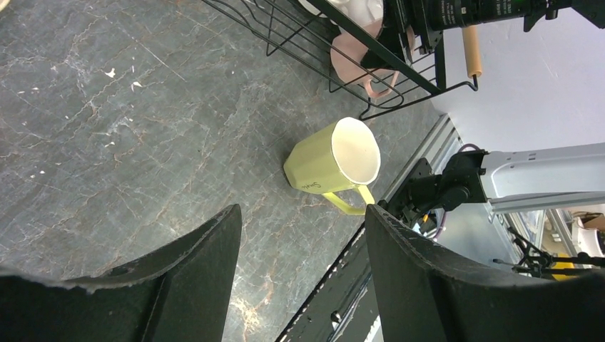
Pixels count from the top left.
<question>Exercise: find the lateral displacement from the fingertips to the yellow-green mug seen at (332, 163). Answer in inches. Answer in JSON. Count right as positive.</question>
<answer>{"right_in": 1.2}</answer>
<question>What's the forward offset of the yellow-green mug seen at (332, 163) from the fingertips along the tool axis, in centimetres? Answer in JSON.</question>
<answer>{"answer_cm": 14.2}</answer>
